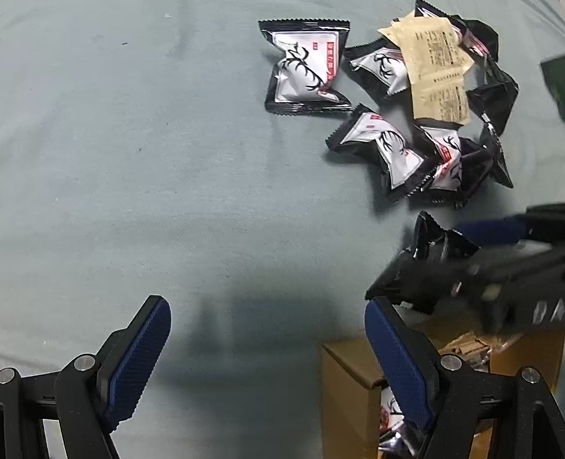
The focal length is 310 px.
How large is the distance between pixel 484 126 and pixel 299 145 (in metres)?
0.173

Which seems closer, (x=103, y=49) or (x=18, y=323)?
(x=18, y=323)

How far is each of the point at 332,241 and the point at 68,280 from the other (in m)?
0.180

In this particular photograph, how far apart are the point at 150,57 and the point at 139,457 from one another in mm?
303

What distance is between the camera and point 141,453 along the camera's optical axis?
0.166 meters

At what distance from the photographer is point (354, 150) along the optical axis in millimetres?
199

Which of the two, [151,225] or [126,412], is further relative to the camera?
[151,225]

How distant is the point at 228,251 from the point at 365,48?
186 millimetres

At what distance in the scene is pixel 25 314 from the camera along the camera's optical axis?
157 millimetres

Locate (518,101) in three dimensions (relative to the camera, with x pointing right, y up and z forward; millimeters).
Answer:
(270, 140, 246)

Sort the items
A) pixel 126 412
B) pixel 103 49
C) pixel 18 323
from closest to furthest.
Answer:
pixel 126 412 < pixel 18 323 < pixel 103 49

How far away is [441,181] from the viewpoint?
0.651 ft

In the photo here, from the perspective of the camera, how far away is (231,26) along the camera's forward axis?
19.4 cm

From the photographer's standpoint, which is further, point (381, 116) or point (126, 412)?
point (381, 116)

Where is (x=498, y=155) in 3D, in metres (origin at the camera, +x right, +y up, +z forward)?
(0.176, 0.057, 0.197)

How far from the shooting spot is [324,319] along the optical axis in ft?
0.639

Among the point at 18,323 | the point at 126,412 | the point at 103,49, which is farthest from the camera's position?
the point at 103,49

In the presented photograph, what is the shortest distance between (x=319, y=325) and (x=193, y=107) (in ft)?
0.549

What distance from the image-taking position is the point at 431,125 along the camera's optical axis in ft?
0.660

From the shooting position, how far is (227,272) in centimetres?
18.6

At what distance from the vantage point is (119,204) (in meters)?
0.175

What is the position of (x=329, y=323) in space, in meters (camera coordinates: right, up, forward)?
(0.031, -0.062, 0.195)

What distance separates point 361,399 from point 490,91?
0.266 m
